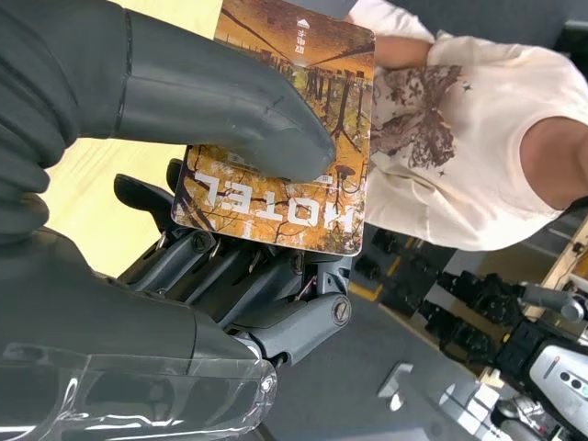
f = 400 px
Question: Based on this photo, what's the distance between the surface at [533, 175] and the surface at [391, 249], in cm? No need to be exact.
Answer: ~172 cm

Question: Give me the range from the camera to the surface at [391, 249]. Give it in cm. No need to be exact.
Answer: ~234 cm

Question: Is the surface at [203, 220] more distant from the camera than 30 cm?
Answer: no

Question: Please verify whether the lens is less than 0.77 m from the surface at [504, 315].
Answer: no

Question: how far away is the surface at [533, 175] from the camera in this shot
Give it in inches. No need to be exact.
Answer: ~26 in

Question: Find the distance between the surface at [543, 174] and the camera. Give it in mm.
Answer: ~641 mm

